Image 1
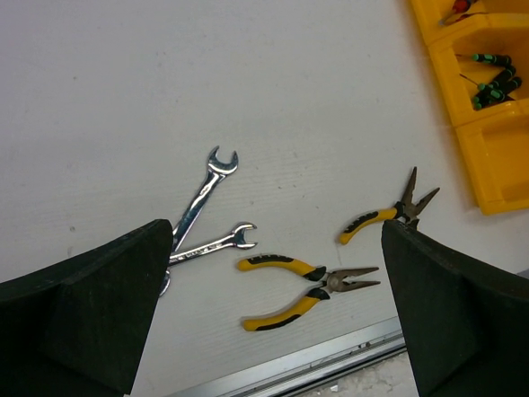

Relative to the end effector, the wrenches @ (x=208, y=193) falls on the left.
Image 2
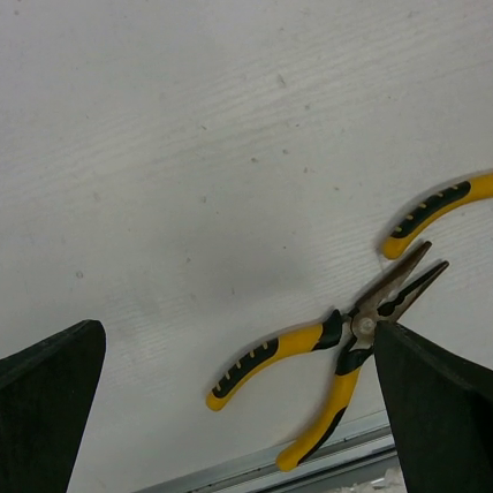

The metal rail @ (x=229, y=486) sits two hundred ninety-two millimetres from the camera.
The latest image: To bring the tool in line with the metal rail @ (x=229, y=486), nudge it left.
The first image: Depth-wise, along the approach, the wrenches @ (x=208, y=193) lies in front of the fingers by one hundred forty-six millimetres.
